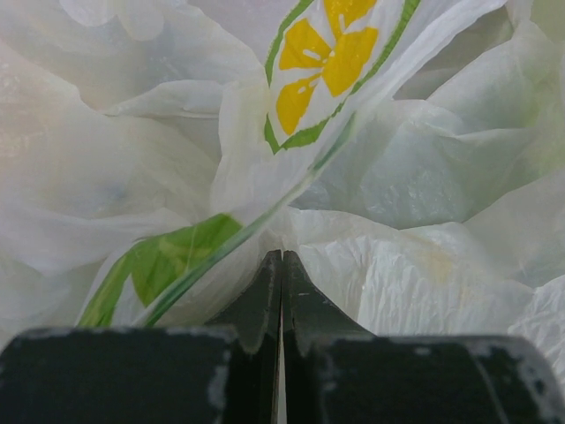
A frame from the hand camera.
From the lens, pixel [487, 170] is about 17.8cm away.
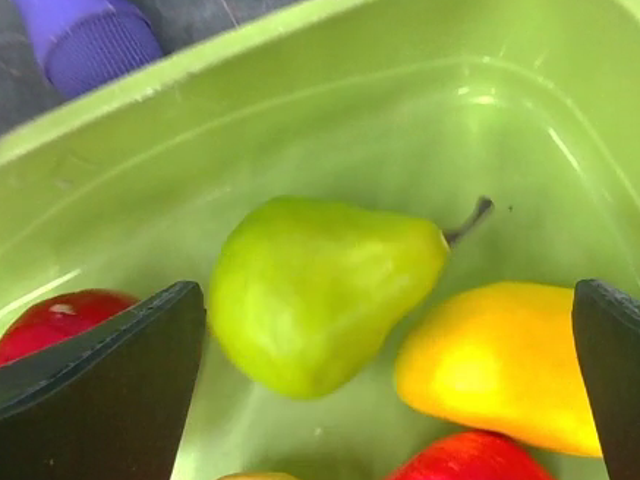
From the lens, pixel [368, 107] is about 27.1cm away.
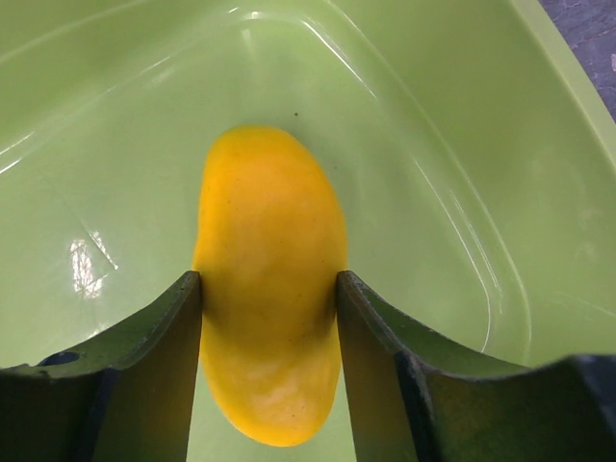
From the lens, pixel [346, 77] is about 20.2cm away.
